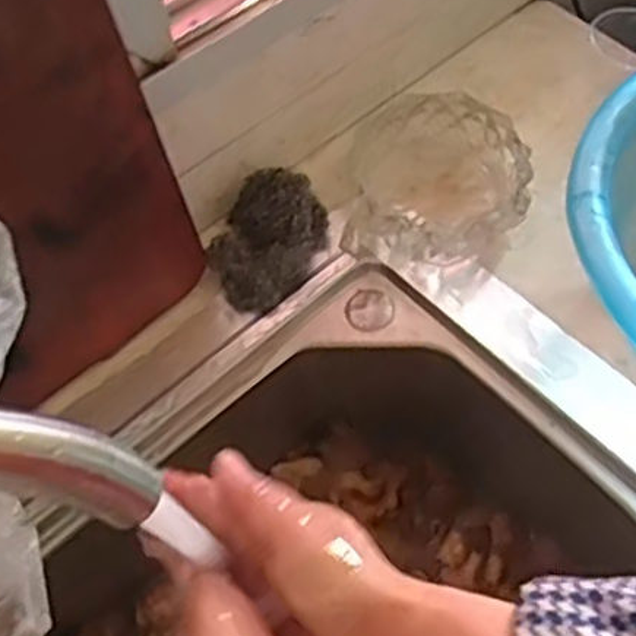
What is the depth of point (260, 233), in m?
0.60
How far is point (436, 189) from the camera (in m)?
0.63
